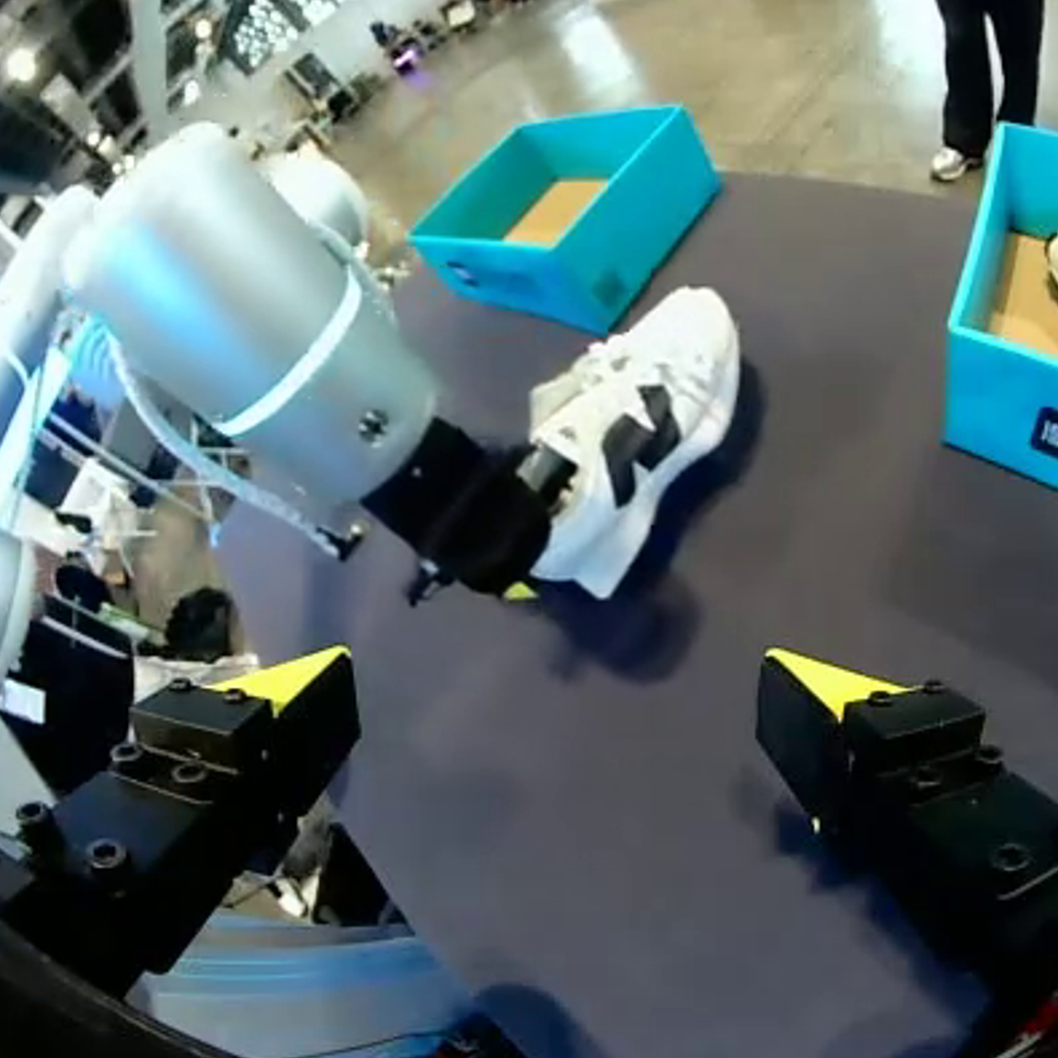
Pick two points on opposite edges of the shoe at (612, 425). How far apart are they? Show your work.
Actual size ≈ 12.1 cm
Endpoints: (553, 383), (677, 472)
Apparent size = √((677 - 553)² + (472 - 383)²) = 153 px
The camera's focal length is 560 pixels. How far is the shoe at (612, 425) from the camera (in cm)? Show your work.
Distance = focal length × actual size / apparent size = 560 × 12.1 / 153 = 44.3 cm
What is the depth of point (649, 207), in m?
0.643
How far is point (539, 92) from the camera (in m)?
3.697
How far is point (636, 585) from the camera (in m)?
0.488
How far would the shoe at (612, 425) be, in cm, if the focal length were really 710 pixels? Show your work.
Distance = focal length × actual size / apparent size = 710 × 12.1 / 153 = 56.2 cm
